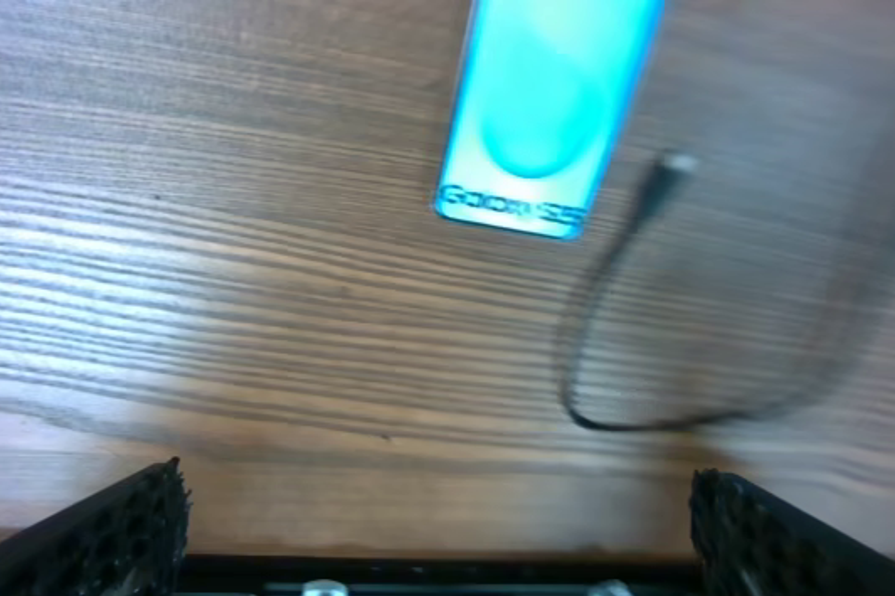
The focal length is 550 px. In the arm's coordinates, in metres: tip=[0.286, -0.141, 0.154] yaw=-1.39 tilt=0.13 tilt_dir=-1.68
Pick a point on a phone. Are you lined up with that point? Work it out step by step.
Phone: pixel (556, 51)
Spot straight below the gripper: (400, 201)
Gap right in the image ≈ 0.062 m
Gap up in the image ≈ 0.062 m
Image right, in the arm's axes = (cos(yaw), sin(yaw)) = (cos(-1.39), sin(-1.39)) = (0.180, -0.984)
Image up, in the arm's axes = (-sin(yaw), cos(yaw)) = (0.984, 0.180)
Move = gap right * image right + gap up * image up = 0.062 * (0.180, -0.984) + 0.062 * (0.984, 0.180) = (0.072, -0.050) m
Goal = tip + move = (0.286, -0.141) + (0.072, -0.050) = (0.358, -0.191) m
Distance to move = sqrt(0.072^2 + (-0.050)^2) = 0.088 m
Lined up (within 0.02 m)? 0.088 >= 0.02, so no
